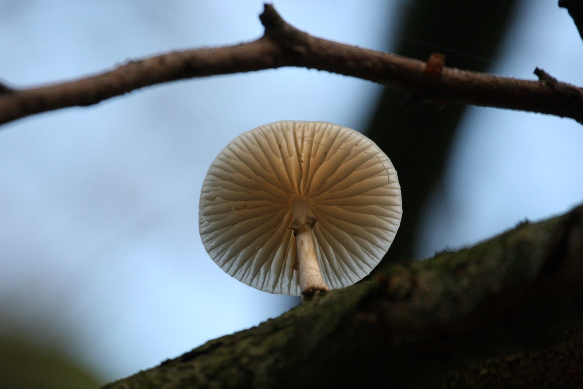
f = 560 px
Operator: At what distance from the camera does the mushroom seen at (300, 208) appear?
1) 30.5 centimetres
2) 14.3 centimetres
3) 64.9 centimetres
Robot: 2
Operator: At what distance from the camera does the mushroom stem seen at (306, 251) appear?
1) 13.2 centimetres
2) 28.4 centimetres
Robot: 1
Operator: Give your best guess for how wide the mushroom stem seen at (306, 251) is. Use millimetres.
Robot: 4 millimetres.
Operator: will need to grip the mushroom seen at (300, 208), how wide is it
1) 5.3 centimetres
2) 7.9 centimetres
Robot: 1
